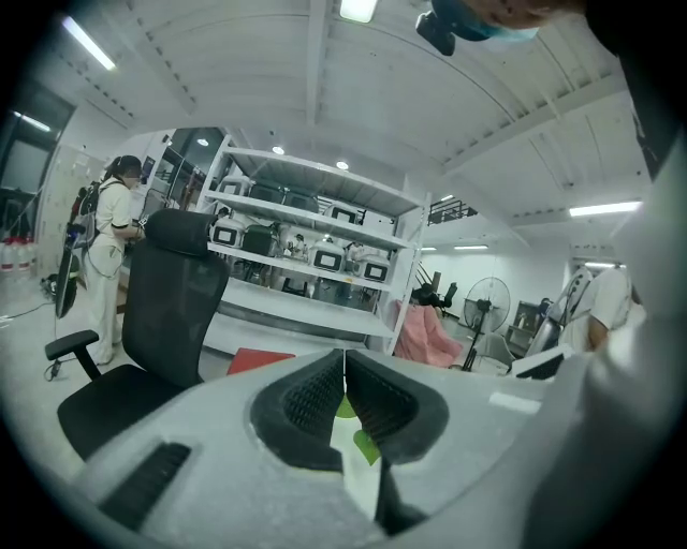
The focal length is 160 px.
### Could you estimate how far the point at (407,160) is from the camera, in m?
1.913 m

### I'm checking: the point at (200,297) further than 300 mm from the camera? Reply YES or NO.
YES

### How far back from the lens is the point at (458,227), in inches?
159.7 in

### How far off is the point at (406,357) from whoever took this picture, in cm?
151.3 cm

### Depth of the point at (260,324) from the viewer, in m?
1.811 m

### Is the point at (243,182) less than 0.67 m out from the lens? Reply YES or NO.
NO

